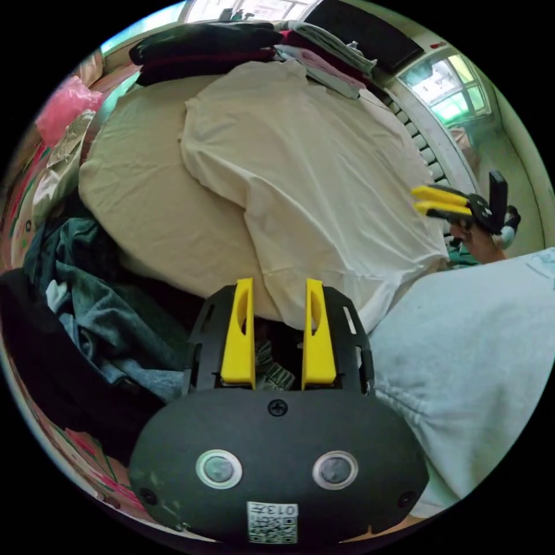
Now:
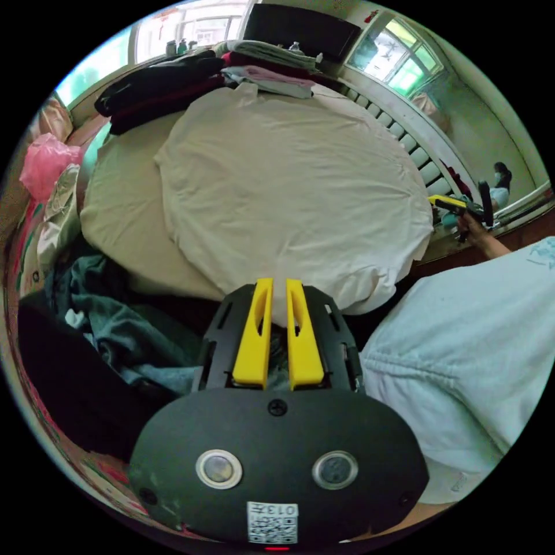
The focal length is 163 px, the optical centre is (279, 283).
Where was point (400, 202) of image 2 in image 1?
[418, 225]
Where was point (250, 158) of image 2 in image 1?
[280, 142]
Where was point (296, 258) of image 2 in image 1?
[312, 265]
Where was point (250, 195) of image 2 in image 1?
[274, 183]
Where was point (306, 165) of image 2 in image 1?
[337, 165]
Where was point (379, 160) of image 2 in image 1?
[406, 177]
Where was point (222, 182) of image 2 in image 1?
[245, 162]
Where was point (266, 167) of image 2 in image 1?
[297, 157]
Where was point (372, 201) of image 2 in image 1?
[393, 219]
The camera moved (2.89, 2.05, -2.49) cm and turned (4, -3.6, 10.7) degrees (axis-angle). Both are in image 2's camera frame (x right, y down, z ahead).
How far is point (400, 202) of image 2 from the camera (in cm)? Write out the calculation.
In image 1: (418, 225)
Lens distortion: too large to triangulate
Depth by eye ≈ 36.1 cm
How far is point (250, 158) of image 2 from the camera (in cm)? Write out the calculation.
In image 1: (280, 142)
Lens distortion: too large to triangulate
Depth by eye ≈ 24.9 cm
